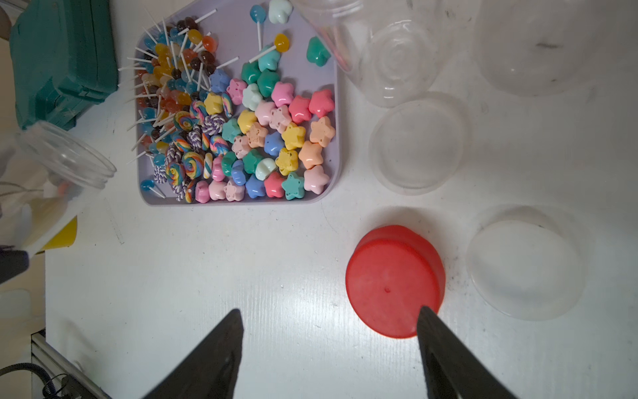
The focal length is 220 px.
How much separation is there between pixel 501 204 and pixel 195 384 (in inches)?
7.27

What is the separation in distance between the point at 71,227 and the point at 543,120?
2.272 feet

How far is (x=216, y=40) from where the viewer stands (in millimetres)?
262

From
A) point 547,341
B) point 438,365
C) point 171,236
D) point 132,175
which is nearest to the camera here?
point 438,365

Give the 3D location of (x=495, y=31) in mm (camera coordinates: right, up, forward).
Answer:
(116, 103, 151)

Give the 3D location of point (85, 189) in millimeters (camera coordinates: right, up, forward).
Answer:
(-205, 5, 192)

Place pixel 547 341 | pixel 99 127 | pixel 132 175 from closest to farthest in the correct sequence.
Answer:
pixel 547 341 < pixel 132 175 < pixel 99 127

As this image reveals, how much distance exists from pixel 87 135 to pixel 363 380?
576 millimetres

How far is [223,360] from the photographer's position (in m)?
0.080

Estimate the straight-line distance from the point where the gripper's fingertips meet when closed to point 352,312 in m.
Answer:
0.113

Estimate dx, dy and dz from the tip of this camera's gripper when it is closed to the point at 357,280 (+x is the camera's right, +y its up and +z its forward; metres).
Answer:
(0.024, -0.007, 0.068)

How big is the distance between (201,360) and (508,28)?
0.233 metres

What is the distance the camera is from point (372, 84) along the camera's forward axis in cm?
18.6

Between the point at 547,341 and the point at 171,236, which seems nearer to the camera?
the point at 547,341

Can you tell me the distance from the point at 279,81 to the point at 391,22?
0.110 meters

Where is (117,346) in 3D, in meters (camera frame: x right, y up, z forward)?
(-0.343, -0.234, 0.371)

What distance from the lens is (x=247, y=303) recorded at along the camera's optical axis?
24.8 cm

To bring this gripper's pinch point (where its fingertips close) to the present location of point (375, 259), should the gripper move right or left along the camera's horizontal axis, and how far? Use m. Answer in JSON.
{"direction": "right", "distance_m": 0.036}

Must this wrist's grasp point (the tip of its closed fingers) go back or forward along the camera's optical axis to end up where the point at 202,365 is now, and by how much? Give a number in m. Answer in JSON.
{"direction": "back", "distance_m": 0.028}

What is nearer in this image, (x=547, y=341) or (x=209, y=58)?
(x=547, y=341)

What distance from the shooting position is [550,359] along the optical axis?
0.141 meters

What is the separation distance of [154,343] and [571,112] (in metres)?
0.506

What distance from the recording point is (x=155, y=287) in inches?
12.66

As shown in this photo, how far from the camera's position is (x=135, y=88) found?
319 mm

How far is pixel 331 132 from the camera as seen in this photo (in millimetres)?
189

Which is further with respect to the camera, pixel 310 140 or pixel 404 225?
pixel 310 140

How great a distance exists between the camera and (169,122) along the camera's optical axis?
0.284m
